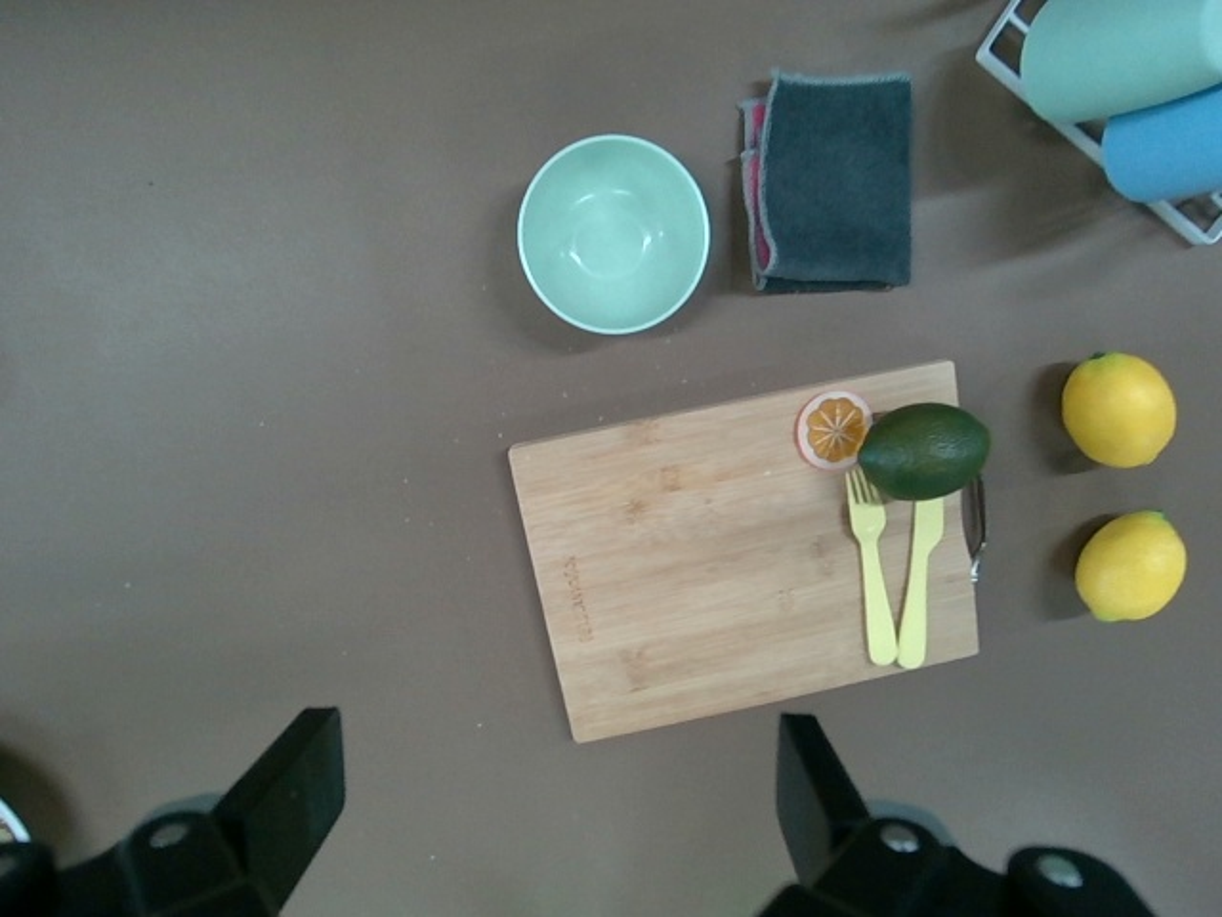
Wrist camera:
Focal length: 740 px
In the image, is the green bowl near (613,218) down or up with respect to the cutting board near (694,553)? Up
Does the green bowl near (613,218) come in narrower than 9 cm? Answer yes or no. No
